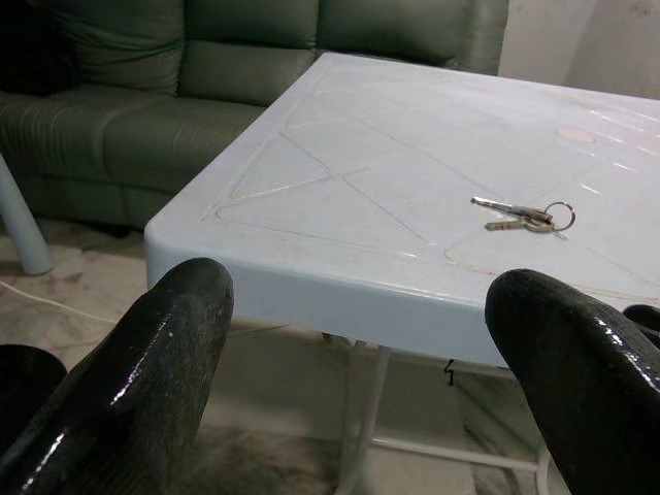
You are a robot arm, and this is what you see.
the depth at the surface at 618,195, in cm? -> 39.9
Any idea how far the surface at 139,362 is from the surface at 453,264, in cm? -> 22.6
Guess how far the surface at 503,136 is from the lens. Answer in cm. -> 52.0
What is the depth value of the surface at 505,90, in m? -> 0.792
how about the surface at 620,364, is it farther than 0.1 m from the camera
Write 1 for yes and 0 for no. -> 0
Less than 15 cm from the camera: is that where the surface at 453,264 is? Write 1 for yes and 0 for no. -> 0
